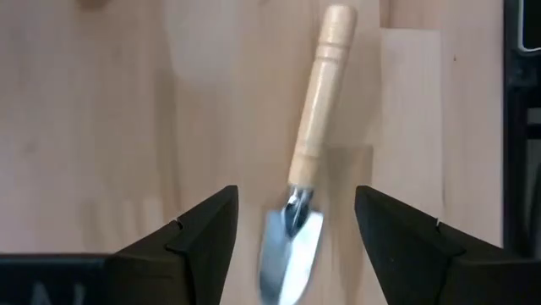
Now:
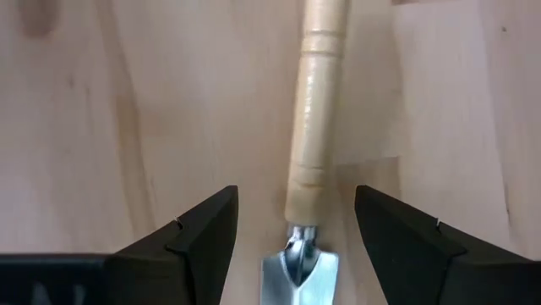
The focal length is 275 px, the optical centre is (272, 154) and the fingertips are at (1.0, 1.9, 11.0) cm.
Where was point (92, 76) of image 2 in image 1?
[138, 52]
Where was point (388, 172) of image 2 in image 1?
[365, 157]
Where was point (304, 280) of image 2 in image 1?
[296, 236]
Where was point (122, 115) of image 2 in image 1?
[162, 88]
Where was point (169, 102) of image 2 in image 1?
[202, 81]
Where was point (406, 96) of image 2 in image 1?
[383, 99]
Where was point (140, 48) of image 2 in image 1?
[182, 34]
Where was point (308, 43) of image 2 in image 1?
[322, 51]
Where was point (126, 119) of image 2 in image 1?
[164, 92]
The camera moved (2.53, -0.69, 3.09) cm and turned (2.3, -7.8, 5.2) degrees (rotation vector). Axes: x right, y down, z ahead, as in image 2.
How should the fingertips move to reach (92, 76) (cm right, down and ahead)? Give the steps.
In image 1: (138, 52)
Lens distortion: small
With the camera's turn undone = (138, 52) rotated by (-2.3, 7.8, -5.2) degrees = (176, 80)
Parallax in x = 176 - 92 = 84 px
Pixels from centre = 176 - 272 = -96 px
Depth = (focal length · move right - pixels from centre · move ahead) / parallax = (275 · 2.53 - (-96) · 3.09) / 84 = (695.75 - (-296.64)) / 84 = 992.39 / 84 = 11.8 cm
Right of the camera = (x - centre x) · depth / focal length = (92 - 272) · 11.8 / 275 = -7.7 cm
Down from the camera = (y - centre y) · depth / focal length = (76 - 154) · 11.8 / 275 = -3.3 cm
From the fingertips = (right, down, depth) - fingertips = (-7.7, -3.3, 11.8) - (1.0, 1.9, 11.0) = (-8.7, -5.2, 0.8) cm
If I closed now, would that point be between the fingertips? no
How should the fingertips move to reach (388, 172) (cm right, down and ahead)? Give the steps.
In image 1: (365, 157)
Lens distortion: small
With the camera's turn undone = (365, 157) rotated by (-2.3, 7.8, -5.2) degrees = (409, 158)
Parallax in x = 409 - 388 = 21 px
Pixels from centre = 409 - 272 = 137 px
Depth = (focal length · move right - pixels from centre · move ahead) / parallax = (275 · 2.53 - 137 · 3.09) / 21 = (695.75 - 423.33) / 21 = 272.42 / 21 = 13.0 cm
Right of the camera = (x - centre x) · depth / focal length = (388 - 272) · 13.0 / 275 = 5.5 cm
Down from the camera = (y - centre y) · depth / focal length = (172 - 154) · 13.0 / 275 = 0.9 cm
From the fingertips = (right, down, depth) - fingertips = (5.5, 0.9, 13.0) - (1.0, 1.9, 11.0) = (4.5, -1.0, 2.0) cm
If I closed now, would that point be between the fingertips? no
